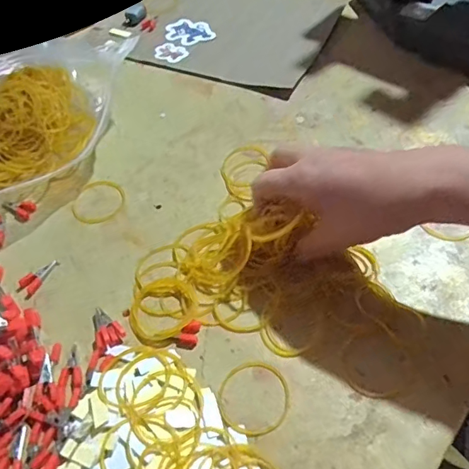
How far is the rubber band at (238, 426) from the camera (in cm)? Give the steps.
Opposite edges: (253, 361), (253, 437)
Real size: about 5.2 cm
Size in pixels = 437 - 361 = 76 px
Focal length: about 480 px
Depth = focal length * real size / size in pixels = 480 * 5.2 / 76 = 32.8 cm
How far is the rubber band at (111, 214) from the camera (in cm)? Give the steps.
Opposite edges: (71, 206), (124, 205)
Real size: about 4.8 cm
Size in pixels = sqrt((124 - 71)^2 + (206 - 205)^2) = 53 px
Depth = focal length * real size / size in pixels = 480 * 4.8 / 53 = 43.5 cm
